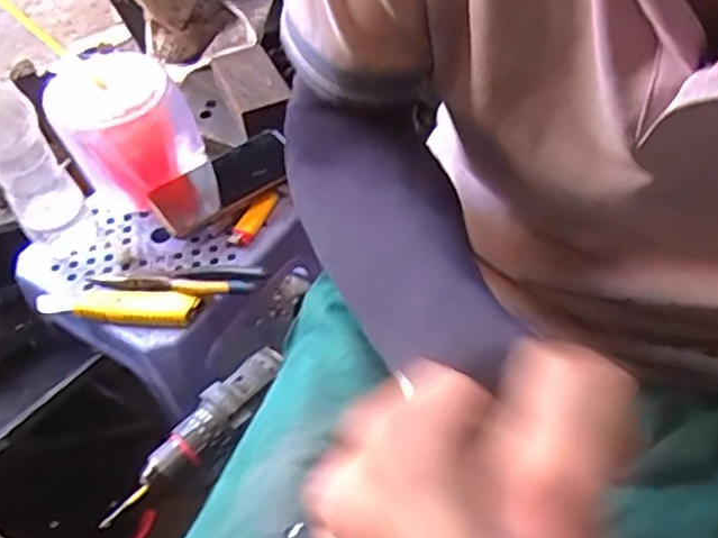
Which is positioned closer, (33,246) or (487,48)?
(487,48)

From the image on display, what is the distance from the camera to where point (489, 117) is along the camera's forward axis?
0.32 m

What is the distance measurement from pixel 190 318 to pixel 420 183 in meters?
0.39

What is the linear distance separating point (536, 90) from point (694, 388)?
198mm

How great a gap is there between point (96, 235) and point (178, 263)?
10.4 centimetres

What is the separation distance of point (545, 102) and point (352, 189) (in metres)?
0.10

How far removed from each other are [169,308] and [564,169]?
17.05 inches

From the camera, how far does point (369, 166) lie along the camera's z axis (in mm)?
318

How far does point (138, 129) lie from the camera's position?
682 mm

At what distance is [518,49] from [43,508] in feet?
1.98

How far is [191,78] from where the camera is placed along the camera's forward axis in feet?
3.61

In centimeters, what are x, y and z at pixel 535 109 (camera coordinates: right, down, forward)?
(7.9, -7.2, 30.6)

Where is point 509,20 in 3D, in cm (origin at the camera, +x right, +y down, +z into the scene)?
(6.0, -10.0, 27.3)

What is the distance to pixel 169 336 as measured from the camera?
651 mm

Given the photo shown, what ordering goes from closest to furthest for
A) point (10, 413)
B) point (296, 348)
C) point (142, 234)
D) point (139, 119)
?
1. point (296, 348)
2. point (10, 413)
3. point (139, 119)
4. point (142, 234)

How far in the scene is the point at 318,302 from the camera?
0.46 m

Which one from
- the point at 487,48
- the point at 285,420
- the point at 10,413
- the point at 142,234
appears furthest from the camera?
the point at 142,234

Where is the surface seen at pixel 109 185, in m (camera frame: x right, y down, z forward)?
(-0.268, -0.090, 0.752)

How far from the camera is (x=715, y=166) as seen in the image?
0.933 ft

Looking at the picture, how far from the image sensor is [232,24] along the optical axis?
1139mm

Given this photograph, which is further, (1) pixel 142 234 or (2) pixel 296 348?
(1) pixel 142 234

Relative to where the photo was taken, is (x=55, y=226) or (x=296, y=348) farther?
(x=55, y=226)

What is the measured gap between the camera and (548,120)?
0.31 meters
